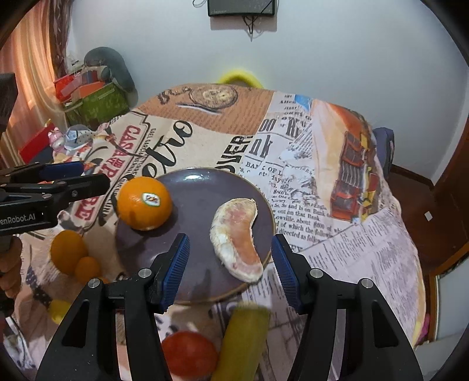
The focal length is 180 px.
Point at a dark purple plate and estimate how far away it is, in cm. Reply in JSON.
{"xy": [199, 193], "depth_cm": 24.8}
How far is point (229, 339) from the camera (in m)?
0.12
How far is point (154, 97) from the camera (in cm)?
42.6
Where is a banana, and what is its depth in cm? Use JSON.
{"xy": [243, 340], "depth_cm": 11.3}
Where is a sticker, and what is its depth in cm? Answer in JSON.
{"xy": [153, 199], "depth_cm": 18.4}
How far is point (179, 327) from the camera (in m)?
0.14
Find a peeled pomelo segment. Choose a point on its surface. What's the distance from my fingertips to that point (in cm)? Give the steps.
Where the fingertips would meet: pixel (230, 244), depth ~ 12.9 cm
Peeled pomelo segment: pixel (239, 237), depth ~ 18.4 cm
Ahead = object depth - fingertip depth = 18.4 - 12.9 = 5.5 cm
Right of the fingertips ~ 0.9 cm
Down from the fingertips ~ 0.9 cm
Distance = sqrt(ahead**2 + right**2 + down**2) = sqrt(5.5**2 + 0.9**2 + 0.9**2) = 5.6 cm
